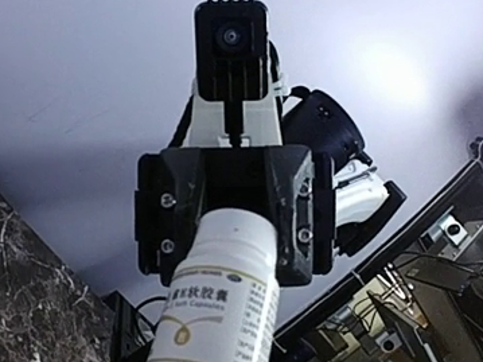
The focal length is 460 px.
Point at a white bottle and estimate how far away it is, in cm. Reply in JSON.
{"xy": [209, 357], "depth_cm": 11.0}
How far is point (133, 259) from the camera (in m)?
0.793
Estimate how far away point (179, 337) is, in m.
0.116
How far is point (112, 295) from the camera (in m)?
0.794
